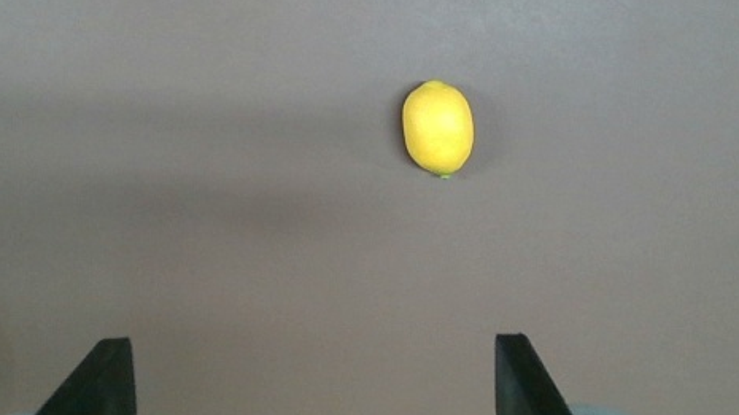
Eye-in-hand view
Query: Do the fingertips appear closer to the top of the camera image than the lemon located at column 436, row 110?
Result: no
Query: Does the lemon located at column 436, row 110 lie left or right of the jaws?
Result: right
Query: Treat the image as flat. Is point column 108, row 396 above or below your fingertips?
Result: below
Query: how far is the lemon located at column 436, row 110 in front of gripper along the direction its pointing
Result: roughly 389 millimeters
